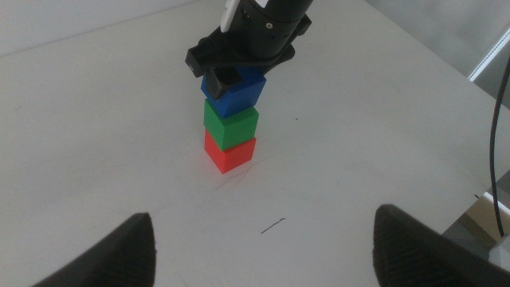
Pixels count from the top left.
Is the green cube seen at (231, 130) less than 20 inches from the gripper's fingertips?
yes
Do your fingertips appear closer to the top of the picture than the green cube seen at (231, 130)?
no
